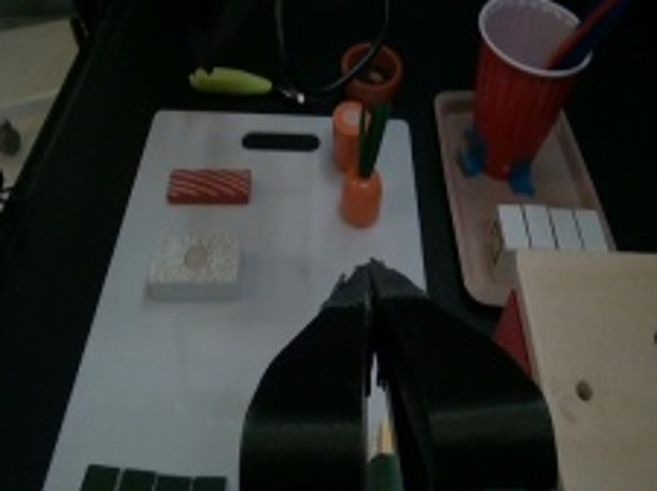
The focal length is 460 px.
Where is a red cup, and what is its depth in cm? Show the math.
Location: (518, 103)
Opposite edges: (478, 83), (571, 90)
Span in pixels = √((571 − 478)² + (90 − 83)²) = 93 px
Physical span ≈ 8.0 cm
Distance from the camera = focal length × physical span / span in pixels = 460 × 8.0 / 93 = 39.6 cm
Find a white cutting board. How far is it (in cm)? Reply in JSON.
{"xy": [159, 384], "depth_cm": 34.0}
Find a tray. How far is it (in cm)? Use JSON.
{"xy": [562, 176], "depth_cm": 48.5}
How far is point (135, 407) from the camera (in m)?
0.329
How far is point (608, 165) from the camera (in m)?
0.503
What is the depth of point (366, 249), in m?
0.417
